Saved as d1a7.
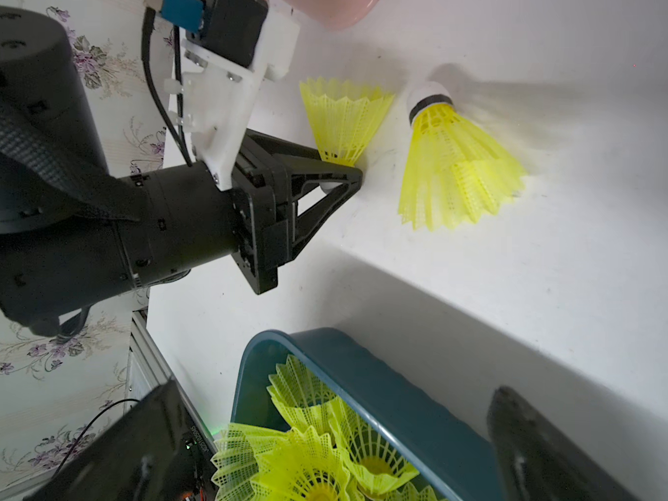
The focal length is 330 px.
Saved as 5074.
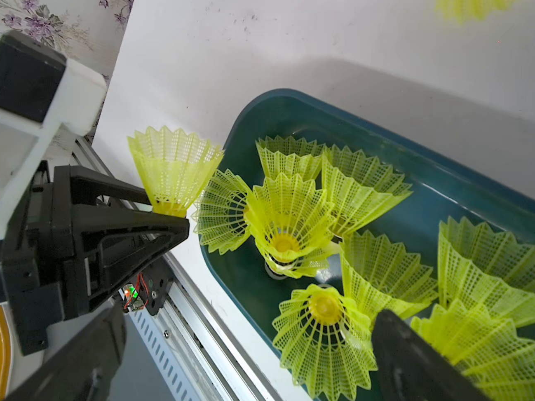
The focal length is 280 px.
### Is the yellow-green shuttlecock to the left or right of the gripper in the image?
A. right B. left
B. left

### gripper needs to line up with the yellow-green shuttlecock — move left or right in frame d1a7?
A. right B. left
A. right

